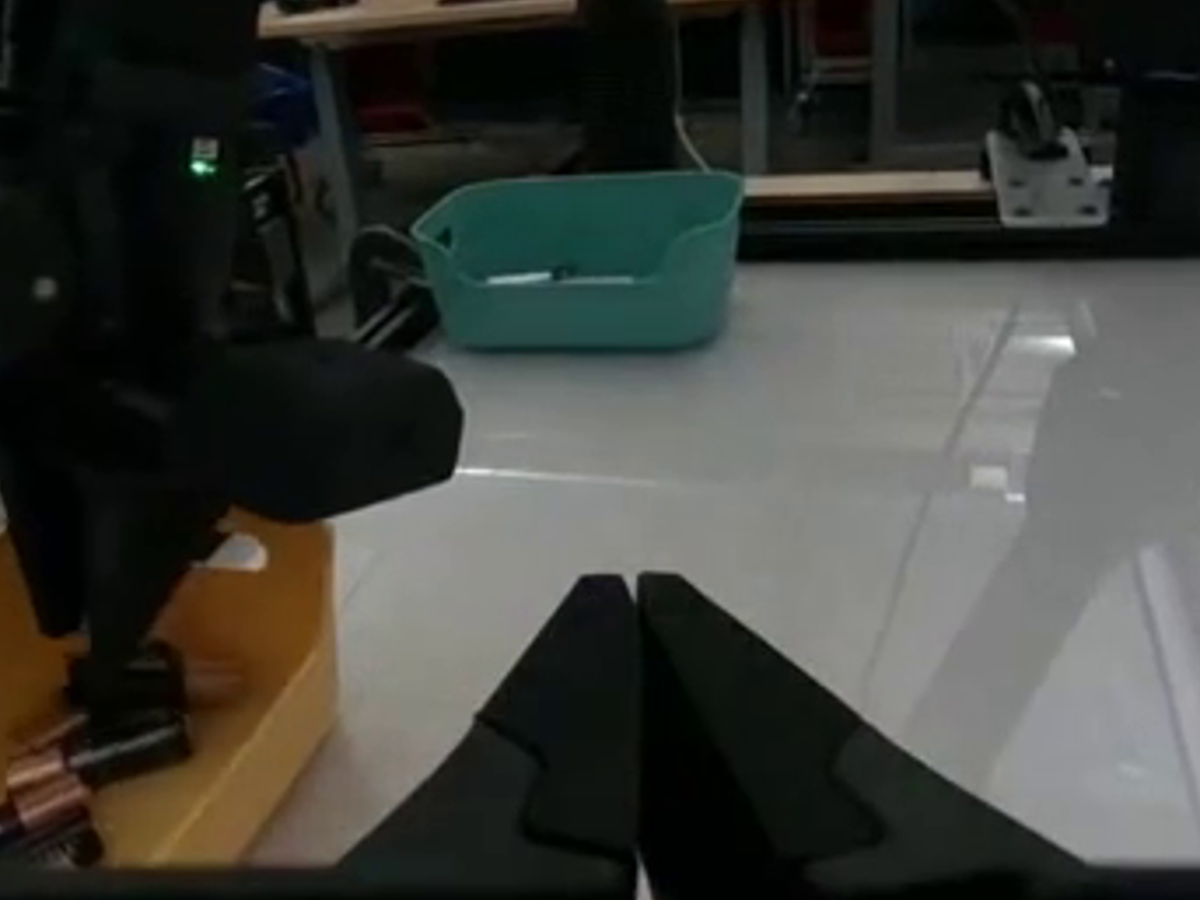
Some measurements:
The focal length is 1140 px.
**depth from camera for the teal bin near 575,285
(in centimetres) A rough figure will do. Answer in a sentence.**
The range from the camera to the teal bin near 575,285 is 52 centimetres.

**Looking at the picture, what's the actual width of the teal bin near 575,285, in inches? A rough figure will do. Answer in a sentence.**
The estimated width of the teal bin near 575,285 is 6 inches.

